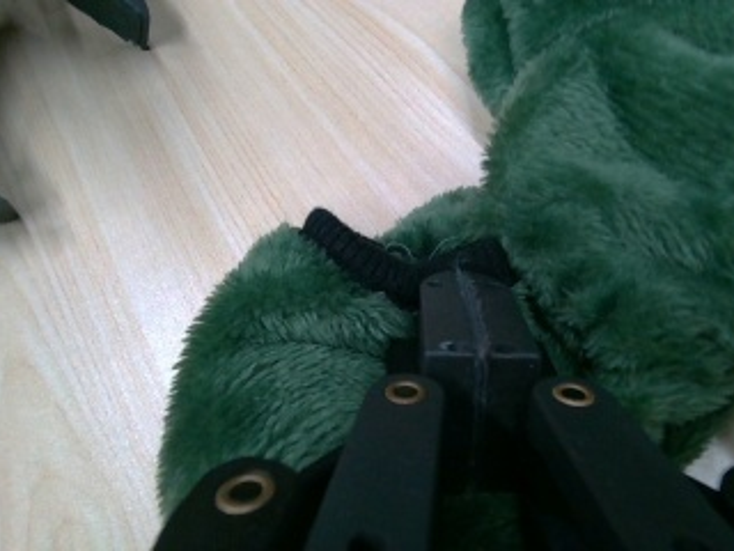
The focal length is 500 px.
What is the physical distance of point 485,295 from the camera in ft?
0.296

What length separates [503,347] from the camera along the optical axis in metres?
0.074

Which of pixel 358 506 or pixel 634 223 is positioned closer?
pixel 358 506

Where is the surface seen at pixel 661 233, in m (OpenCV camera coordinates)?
(0.051, -0.007, 0.082)

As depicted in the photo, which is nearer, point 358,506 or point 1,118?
point 358,506

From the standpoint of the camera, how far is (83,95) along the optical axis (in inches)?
7.92

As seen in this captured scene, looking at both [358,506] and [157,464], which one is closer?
[358,506]

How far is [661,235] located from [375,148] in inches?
3.70

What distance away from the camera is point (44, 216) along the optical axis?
0.583ft

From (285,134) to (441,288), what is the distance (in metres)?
0.097

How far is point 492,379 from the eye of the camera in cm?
7.3

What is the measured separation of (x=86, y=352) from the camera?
15.0cm

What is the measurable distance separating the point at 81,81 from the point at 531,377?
21.1cm

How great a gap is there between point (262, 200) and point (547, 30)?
0.305 feet

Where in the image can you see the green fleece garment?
(682, 196)

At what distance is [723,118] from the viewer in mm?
82

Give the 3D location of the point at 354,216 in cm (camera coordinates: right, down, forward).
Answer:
(-0.3, -1.7, 14.7)

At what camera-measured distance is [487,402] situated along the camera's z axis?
7.5 cm
